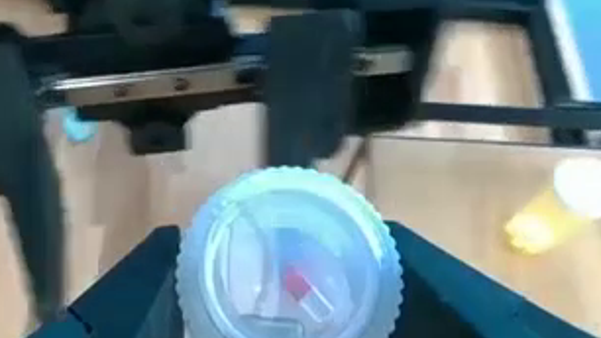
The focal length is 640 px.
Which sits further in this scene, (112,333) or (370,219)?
(370,219)

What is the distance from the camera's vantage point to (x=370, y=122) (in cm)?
20.6

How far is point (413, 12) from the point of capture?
0.195 m

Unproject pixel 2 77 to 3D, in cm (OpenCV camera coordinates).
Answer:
(-8.2, -2.5, 16.6)

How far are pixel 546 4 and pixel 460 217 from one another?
34.2 centimetres

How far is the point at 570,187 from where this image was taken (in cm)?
29.2

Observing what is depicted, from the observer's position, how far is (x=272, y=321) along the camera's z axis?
0.089m

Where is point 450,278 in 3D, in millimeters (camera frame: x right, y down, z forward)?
(19, 14, 87)

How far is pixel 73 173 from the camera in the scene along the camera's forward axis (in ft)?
1.545

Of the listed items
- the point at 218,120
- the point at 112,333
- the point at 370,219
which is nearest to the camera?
the point at 112,333

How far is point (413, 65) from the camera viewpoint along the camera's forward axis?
0.194 metres

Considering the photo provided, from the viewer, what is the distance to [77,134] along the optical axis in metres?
0.481

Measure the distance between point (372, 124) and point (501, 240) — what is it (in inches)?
6.45

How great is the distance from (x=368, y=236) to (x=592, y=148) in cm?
33.1

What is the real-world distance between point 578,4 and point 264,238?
6.502 ft

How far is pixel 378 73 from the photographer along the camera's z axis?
7.73 inches

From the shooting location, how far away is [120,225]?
460mm

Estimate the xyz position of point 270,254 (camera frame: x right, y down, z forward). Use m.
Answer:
(-0.005, 0.012, 0.090)

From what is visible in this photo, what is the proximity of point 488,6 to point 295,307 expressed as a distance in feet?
1.838

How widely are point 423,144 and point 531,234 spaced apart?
71 mm

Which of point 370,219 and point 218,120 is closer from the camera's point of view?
point 370,219

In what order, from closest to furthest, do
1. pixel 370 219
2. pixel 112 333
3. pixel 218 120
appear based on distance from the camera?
1. pixel 112 333
2. pixel 370 219
3. pixel 218 120
